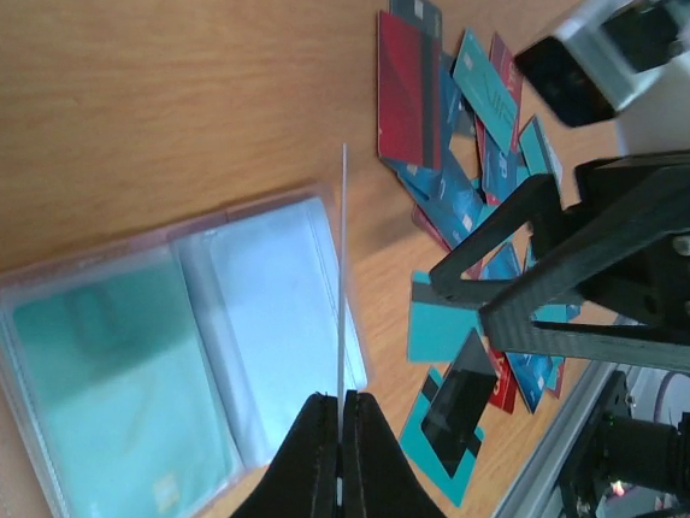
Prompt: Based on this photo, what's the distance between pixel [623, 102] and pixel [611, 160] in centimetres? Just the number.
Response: 4.2

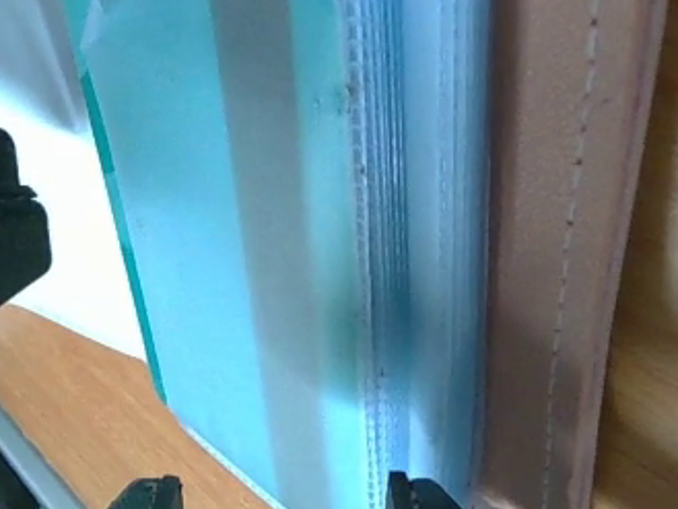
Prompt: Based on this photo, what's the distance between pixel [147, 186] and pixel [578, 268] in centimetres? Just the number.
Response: 6.3

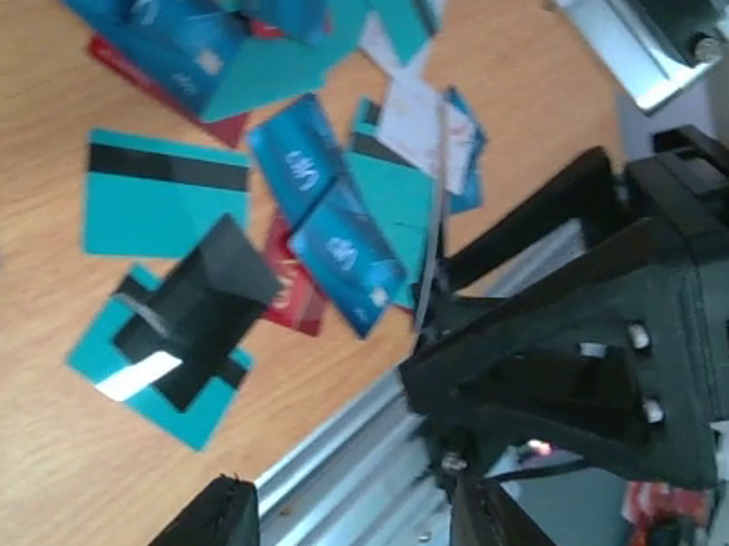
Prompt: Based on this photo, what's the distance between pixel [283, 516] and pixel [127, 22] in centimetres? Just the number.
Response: 26.0

